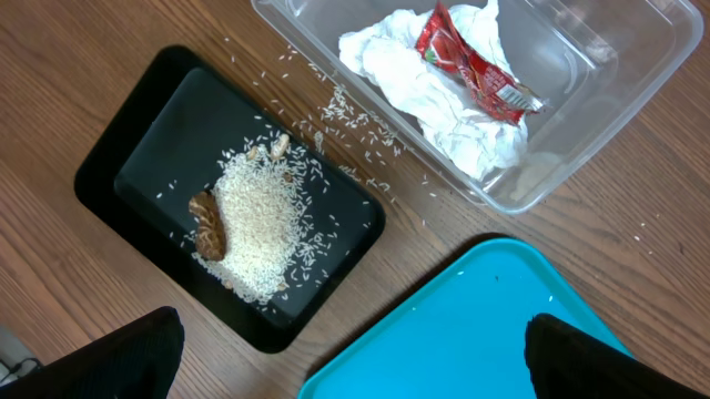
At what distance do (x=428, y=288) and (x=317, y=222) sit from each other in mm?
130

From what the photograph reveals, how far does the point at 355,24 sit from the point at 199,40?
16.4cm

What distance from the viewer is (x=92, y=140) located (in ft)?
1.274

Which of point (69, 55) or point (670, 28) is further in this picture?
point (69, 55)

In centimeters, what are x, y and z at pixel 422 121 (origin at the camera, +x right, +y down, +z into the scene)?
(5.6, -7.0, 31.5)

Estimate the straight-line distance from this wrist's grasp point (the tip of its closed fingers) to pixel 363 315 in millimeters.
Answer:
290

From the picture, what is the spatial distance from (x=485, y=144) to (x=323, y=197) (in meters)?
0.162

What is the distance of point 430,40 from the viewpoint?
321 millimetres

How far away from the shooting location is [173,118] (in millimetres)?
376

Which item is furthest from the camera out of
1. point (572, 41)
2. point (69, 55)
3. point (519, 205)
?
point (69, 55)

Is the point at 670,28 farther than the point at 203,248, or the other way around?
the point at 203,248

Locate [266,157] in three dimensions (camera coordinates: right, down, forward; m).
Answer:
(-0.093, -0.045, 0.369)

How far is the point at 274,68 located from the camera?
1.203ft

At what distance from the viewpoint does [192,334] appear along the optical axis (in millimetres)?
390

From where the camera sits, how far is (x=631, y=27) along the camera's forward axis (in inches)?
12.01

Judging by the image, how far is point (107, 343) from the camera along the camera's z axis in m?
0.070

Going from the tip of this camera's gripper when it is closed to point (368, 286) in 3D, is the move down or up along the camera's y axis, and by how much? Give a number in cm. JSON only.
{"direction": "down", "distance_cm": 5.4}

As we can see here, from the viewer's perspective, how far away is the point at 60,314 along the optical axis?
0.403m

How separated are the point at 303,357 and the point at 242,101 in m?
0.275

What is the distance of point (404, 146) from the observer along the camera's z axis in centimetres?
35.9

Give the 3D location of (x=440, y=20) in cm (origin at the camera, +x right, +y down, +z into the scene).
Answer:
(7.4, -16.1, 31.7)

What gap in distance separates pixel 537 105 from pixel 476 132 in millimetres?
56

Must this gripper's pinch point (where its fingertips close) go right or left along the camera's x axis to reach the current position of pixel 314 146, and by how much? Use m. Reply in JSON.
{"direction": "left", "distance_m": 0.043}

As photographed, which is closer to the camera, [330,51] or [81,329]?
[330,51]

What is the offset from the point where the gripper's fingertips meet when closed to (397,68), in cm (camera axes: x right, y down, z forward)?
(3.5, -14.9, 21.5)

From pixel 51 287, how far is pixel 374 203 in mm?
377

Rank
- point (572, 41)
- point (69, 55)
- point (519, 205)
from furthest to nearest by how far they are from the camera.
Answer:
1. point (69, 55)
2. point (572, 41)
3. point (519, 205)
